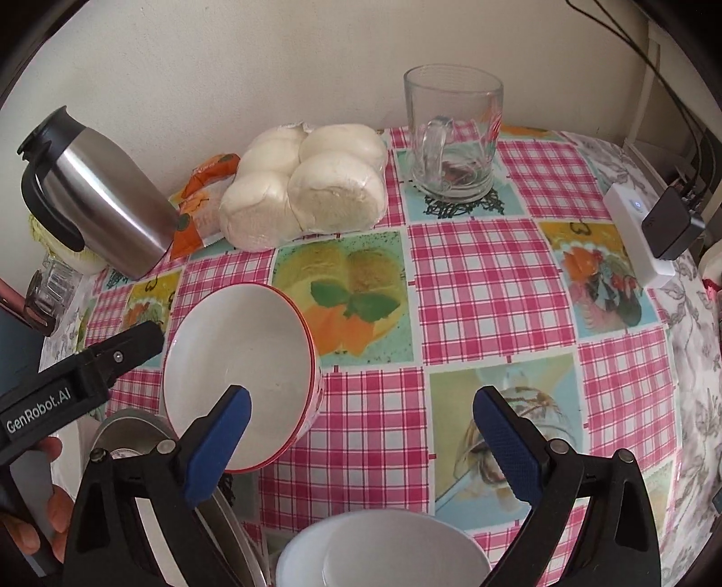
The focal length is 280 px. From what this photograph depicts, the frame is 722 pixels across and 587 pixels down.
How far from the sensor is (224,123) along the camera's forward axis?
0.996ft

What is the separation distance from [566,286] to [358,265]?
177 millimetres

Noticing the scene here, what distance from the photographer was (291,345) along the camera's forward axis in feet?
0.672

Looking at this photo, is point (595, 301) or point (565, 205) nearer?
point (595, 301)

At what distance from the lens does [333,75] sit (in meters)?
0.262

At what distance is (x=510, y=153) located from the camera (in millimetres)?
252

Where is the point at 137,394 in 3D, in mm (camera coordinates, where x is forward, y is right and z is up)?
(220, -243, -92)

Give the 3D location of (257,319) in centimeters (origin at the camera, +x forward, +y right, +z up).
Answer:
(18.3, -7.1, -0.6)

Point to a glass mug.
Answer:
(451, 136)

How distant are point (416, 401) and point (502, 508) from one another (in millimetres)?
102

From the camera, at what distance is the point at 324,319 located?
211mm

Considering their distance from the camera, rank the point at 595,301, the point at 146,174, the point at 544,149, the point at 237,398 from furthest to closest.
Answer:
the point at 146,174 > the point at 544,149 > the point at 595,301 > the point at 237,398

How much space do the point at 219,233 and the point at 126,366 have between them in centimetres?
19.5

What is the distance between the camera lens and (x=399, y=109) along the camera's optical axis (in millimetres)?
313

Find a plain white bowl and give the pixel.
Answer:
(384,551)

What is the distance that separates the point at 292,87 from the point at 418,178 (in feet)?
0.739

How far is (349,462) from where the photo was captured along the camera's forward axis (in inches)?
6.56

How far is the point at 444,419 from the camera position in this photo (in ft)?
0.546

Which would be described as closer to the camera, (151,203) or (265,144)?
(265,144)
